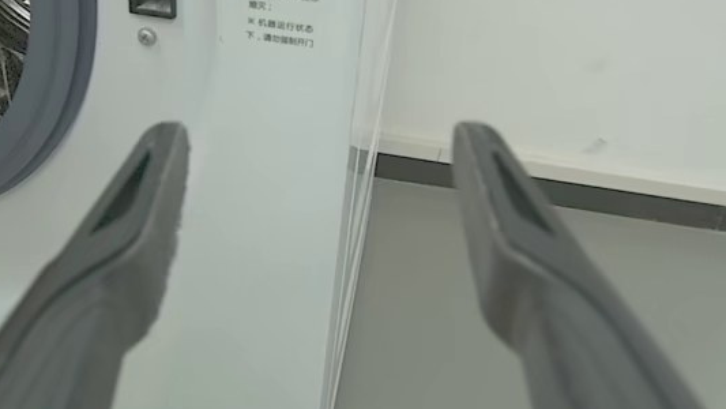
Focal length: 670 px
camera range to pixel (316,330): 38.1 cm
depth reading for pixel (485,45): 91.1 cm
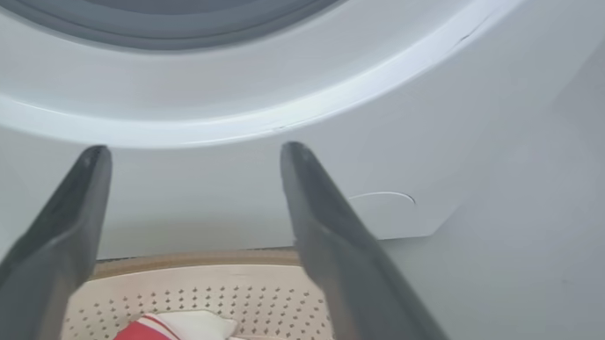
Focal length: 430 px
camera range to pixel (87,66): 28.1 cm
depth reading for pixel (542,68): 36.0 cm
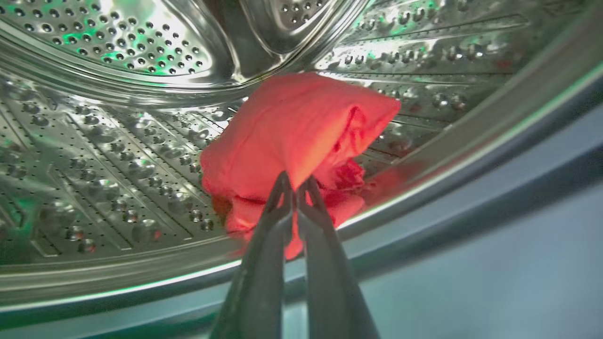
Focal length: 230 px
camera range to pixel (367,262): 14.1 cm
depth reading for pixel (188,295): 13.8 cm
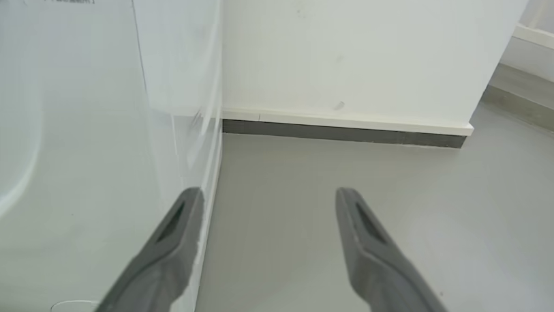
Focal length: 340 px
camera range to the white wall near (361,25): 79.6 cm
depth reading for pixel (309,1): 76.9 cm
